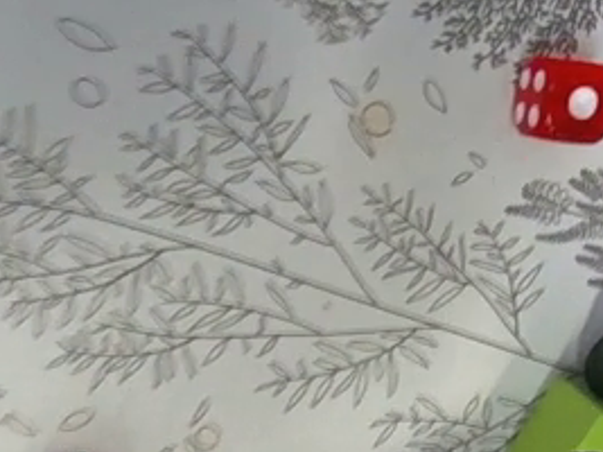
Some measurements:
Range to the spot at pixel 360,441?
Roughly 236 mm.
Depth of the spot at pixel 504,80 from the viewer?
Roughly 225 mm.
What distance separates the spot at pixel 484,202 from the spot at pixel 495,224?
Roughly 6 mm.
What's the distance to the spot at pixel 536,35 from the camera position?
Roughly 225 mm.
How far is the spot at pixel 495,224 from me, looking through this camera?
Roughly 232 mm.
Guess how far the spot at pixel 39,48 is from the lens.
Roughly 205 mm.
Is the spot at pixel 366,44 in excess of 100 mm from the lens?
Yes.
